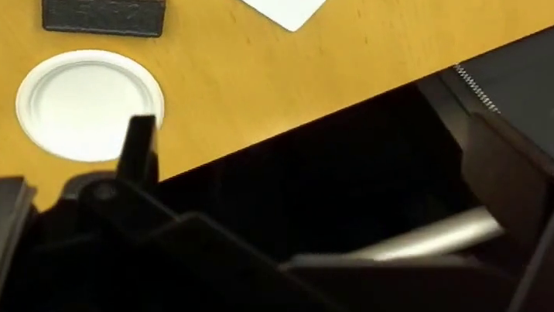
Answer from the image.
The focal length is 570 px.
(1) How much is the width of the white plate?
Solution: 171 mm
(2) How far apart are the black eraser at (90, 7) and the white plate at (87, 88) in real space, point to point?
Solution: 122 mm
